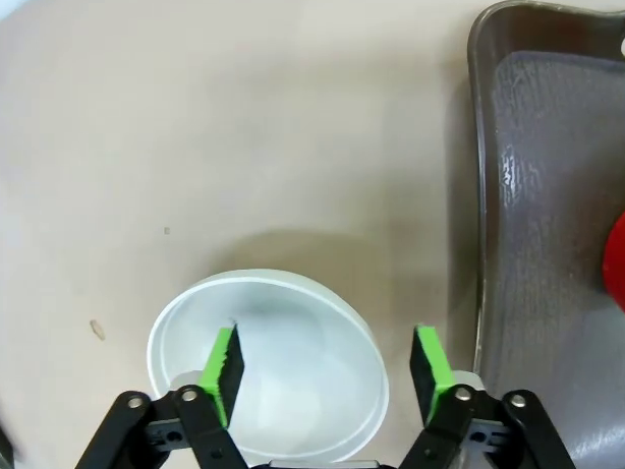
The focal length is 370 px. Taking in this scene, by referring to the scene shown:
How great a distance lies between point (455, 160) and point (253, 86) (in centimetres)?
10.1

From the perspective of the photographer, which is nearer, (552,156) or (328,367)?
(552,156)

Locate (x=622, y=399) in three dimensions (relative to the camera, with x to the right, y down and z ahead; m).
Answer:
(0.227, 0.121, 0.182)

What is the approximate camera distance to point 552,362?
0.591 ft

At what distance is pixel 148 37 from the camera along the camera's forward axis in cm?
16.2

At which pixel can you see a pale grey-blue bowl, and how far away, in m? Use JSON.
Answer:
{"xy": [268, 368], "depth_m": 0.204}

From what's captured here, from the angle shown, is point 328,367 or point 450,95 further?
point 328,367

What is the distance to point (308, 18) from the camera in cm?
15.2

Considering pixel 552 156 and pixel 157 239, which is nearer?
pixel 552 156

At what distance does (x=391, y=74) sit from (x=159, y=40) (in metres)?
0.119

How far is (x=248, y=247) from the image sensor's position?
7.36 inches

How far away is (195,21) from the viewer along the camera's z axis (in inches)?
6.20

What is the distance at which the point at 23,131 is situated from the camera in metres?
0.185

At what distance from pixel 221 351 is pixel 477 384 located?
0.279ft

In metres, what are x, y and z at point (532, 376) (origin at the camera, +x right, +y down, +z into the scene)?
(0.133, 0.086, 0.184)

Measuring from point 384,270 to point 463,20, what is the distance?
0.129 meters

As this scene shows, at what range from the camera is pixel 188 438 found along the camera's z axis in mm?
79

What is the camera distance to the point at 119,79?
6.70 inches
